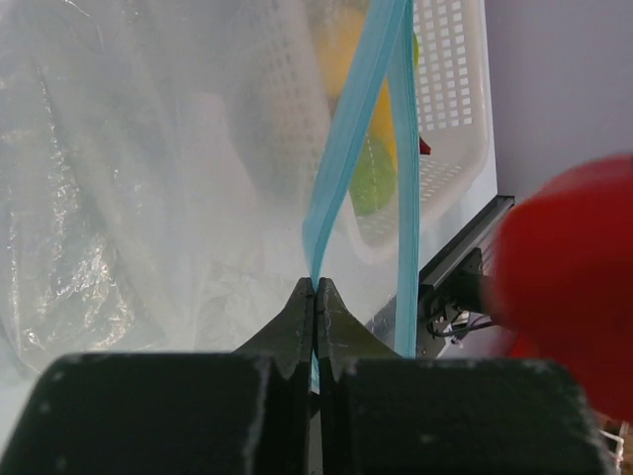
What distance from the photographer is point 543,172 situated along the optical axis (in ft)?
2.58

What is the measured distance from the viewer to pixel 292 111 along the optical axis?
0.33 meters

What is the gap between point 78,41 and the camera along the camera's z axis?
222mm

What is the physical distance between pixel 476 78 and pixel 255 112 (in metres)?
0.25

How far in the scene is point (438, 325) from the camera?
1.935ft

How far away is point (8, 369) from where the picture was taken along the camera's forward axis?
0.688 feet

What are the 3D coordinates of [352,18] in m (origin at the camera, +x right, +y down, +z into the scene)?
(0.031, -0.214, 0.377)

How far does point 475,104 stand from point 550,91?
0.41 m

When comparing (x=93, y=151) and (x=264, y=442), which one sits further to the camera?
(x=93, y=151)

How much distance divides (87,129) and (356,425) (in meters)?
0.26

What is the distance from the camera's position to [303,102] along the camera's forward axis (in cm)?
32.9

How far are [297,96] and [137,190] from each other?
15.2cm

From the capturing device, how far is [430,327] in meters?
0.57

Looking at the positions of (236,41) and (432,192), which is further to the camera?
(432,192)

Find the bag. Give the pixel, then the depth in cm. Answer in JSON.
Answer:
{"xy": [129, 198], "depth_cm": 25.0}

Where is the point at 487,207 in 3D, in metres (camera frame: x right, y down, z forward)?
(0.329, -0.056, 0.755)

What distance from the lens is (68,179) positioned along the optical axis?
0.735ft
